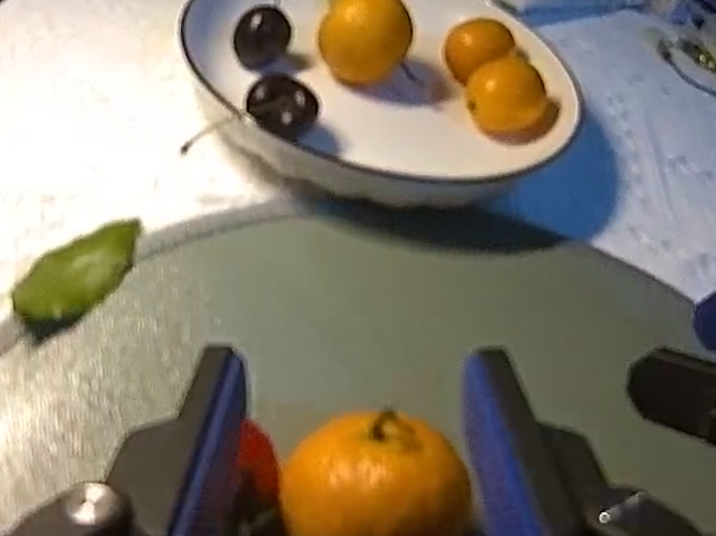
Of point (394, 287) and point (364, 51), point (394, 287) is lower.
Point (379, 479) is 4 centimetres above the table.
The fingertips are 7 centimetres off the table.
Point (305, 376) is 0 centimetres above the table.
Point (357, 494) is 4 centimetres above the table.
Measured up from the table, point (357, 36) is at 3 centimetres.
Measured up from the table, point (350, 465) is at 4 centimetres.
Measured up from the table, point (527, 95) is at 3 centimetres.
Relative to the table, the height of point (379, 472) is 4 centimetres.
